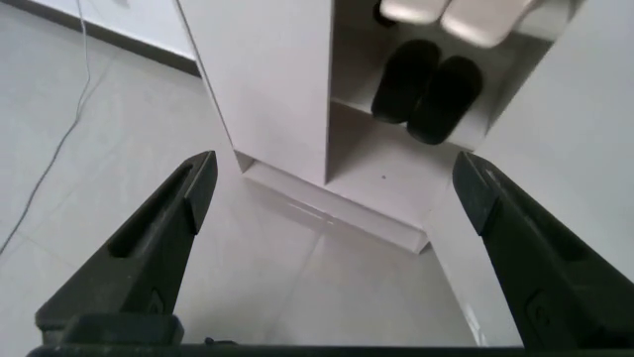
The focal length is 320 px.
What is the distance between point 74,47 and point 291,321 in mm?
1424

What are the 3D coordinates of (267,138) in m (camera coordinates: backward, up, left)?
(-0.778, 0.085, 0.114)

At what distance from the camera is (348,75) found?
697mm

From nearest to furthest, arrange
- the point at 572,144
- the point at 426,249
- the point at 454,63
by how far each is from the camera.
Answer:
the point at 572,144 → the point at 454,63 → the point at 426,249

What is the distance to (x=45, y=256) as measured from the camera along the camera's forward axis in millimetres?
942

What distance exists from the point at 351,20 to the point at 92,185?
0.938 m

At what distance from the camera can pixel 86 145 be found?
3.672 feet

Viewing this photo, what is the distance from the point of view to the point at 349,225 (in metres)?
0.953

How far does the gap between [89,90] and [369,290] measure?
1.249 meters

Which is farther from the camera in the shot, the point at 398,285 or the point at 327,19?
the point at 398,285

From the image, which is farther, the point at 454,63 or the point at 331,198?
the point at 331,198

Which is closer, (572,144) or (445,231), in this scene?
(572,144)

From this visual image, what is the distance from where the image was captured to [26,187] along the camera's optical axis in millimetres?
1047

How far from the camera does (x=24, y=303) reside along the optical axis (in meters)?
0.877

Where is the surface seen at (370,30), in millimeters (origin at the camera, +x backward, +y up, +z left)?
(-754, 332, -127)

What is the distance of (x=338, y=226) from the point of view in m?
0.952

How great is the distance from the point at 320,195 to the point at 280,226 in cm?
14.8

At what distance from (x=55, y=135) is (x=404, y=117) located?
1.202 m

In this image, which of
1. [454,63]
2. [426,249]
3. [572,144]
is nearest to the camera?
[572,144]

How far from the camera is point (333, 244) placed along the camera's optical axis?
3.046ft

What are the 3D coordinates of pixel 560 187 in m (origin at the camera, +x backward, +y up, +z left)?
(-0.396, -0.017, -0.298)

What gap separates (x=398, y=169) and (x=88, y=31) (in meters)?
1.405

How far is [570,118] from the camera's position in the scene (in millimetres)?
365
